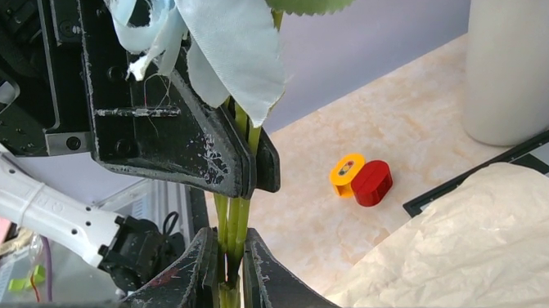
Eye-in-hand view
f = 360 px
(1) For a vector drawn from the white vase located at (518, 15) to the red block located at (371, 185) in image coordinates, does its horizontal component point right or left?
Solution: Left.
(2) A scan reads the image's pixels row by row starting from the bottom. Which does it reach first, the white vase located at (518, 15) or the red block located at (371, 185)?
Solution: The red block.
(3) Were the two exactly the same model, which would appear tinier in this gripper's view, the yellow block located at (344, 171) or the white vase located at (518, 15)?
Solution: The yellow block.
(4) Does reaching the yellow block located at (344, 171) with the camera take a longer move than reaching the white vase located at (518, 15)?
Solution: Yes.
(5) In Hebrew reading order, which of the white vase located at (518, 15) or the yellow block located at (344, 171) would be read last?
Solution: The yellow block.
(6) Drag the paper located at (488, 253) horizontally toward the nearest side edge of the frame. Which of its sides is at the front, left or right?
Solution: Right.
